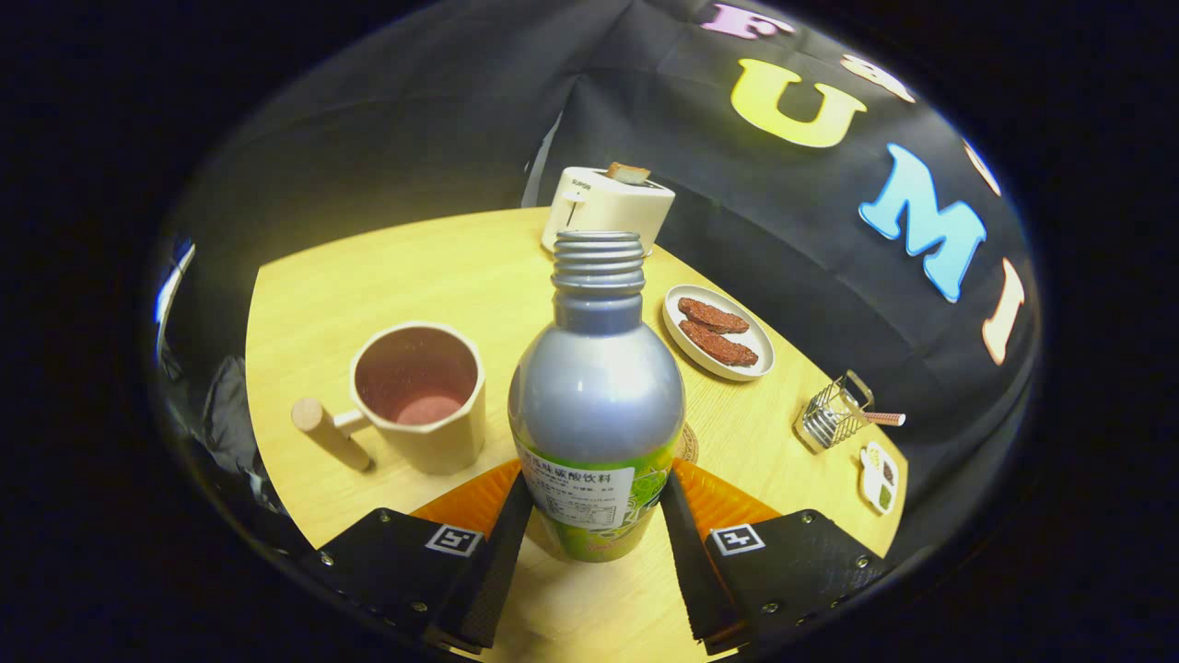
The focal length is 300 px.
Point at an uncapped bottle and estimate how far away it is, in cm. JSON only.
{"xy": [598, 406], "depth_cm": 7.8}
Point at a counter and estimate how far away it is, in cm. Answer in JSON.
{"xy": [461, 275], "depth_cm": 38.8}
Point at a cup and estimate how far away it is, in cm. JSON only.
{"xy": [419, 396], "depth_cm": 22.2}
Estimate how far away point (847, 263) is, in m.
0.44
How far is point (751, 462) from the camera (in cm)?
28.3
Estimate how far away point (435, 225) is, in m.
0.49
